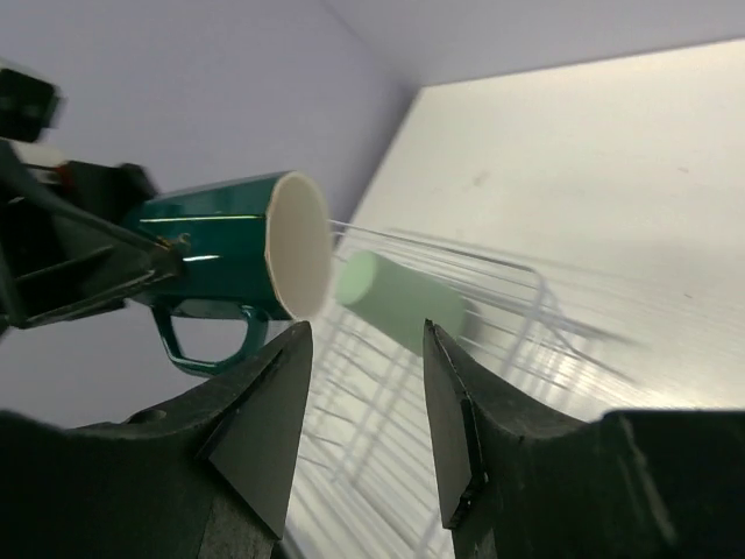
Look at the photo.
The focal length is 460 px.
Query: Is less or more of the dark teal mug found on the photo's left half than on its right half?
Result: more
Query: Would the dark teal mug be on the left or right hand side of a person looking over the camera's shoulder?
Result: left
